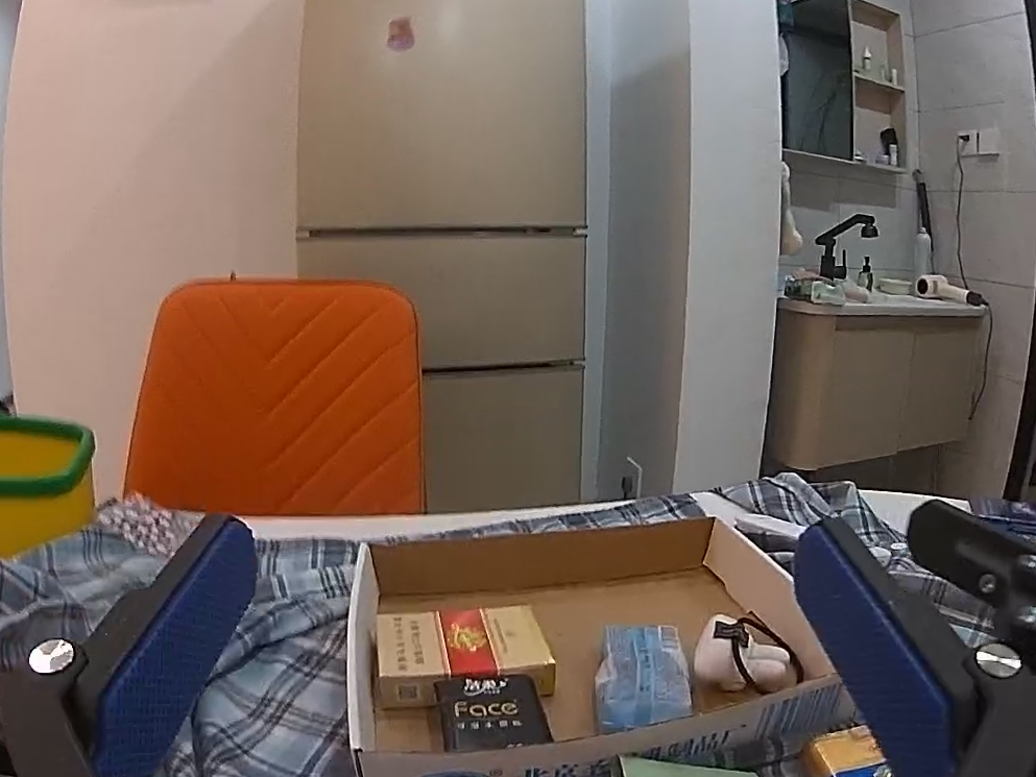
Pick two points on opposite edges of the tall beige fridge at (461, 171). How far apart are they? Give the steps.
Actual span ≈ 50.8 cm
Edge pixels: (298, 171), (584, 171)
Span in the image = 584 − 298 = 286 px
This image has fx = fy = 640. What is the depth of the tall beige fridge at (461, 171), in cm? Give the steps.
Depth = focal length × actual span ÷ span in the image = 640 × 50.8 ÷ 286 = 113.7 cm
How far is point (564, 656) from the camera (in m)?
0.327
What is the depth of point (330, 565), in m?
0.410
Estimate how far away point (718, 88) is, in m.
1.261
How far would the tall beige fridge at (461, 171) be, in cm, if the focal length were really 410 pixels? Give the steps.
Depth = focal length × actual span ÷ span in the image = 410 × 50.8 ÷ 286 = 72.8 cm
